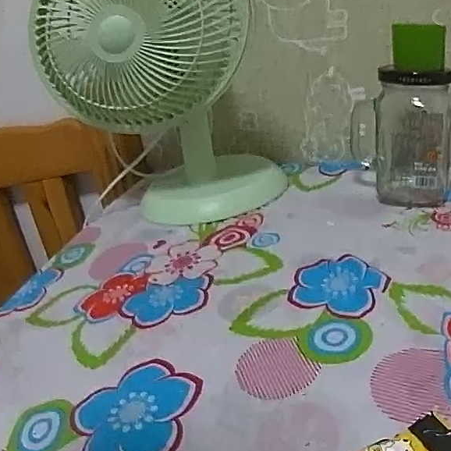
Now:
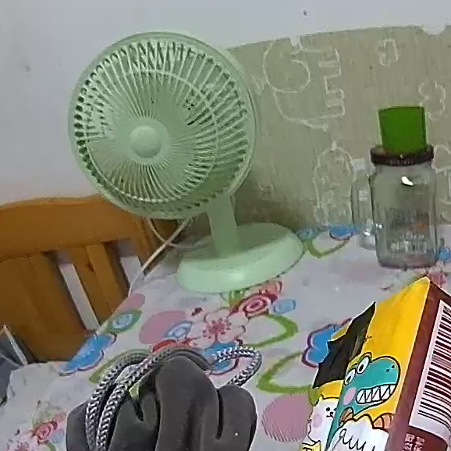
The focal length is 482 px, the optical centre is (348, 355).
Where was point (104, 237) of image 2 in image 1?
[62, 170]
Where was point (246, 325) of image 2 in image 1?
[219, 259]
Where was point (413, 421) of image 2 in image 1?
moved
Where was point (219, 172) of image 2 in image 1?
[199, 74]
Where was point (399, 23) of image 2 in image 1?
out of view
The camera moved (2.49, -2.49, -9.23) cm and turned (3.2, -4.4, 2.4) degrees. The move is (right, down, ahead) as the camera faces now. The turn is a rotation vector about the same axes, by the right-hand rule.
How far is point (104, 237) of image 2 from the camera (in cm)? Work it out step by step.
In image 1: (62, 170)
Lens distortion: too large to triangulate
Depth by eye ~ 72.9 cm
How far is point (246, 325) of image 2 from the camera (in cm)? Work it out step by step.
In image 1: (219, 259)
Lens distortion: too large to triangulate
Depth by eye ~ 51.1 cm
